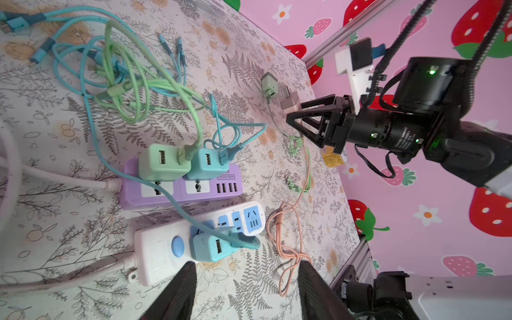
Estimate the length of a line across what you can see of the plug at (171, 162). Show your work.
Actual size ~ 4.9 cm
Edges: (138, 162), (190, 162)
Size in pixels = 190 - 138 = 52 px
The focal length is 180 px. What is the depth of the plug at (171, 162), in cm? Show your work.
Distance = focal length * actual size / size in pixels = 180 * 4.9 / 52 = 17.0 cm
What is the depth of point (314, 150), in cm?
59.5
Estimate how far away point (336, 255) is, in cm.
50.7
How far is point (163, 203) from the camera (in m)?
0.207
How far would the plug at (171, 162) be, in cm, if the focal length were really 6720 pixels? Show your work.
Distance = focal length * actual size / size in pixels = 6720 * 4.9 / 52 = 633.2 cm
